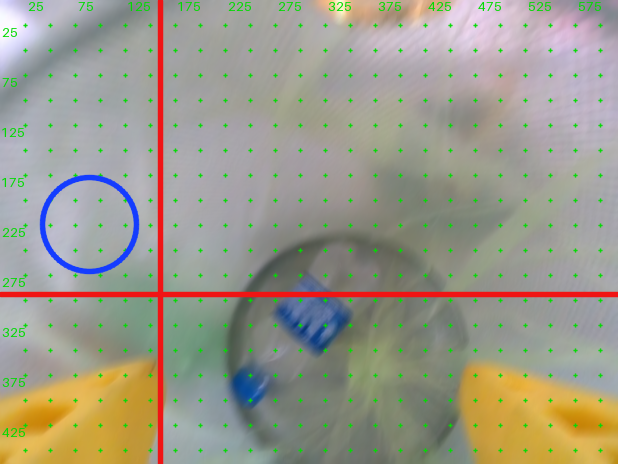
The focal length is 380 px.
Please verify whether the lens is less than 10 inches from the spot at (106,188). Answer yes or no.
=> Yes
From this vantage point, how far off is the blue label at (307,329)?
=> About 12.0 inches
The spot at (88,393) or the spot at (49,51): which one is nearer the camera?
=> The spot at (88,393)
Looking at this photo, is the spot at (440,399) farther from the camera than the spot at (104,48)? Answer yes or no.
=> Yes
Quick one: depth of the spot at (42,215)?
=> About 5.7 inches
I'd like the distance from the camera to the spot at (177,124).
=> About 6.3 inches
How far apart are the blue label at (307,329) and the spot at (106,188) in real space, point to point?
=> About 7.6 inches
